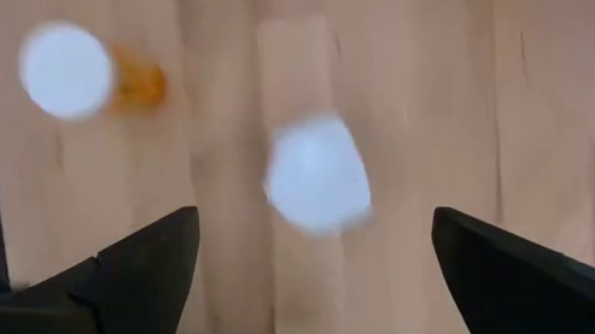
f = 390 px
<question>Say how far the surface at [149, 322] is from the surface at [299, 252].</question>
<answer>roughly 6.6 inches</answer>
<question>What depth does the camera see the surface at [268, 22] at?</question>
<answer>roughly 9.1 inches</answer>
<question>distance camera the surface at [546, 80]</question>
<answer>roughly 8.5 inches</answer>
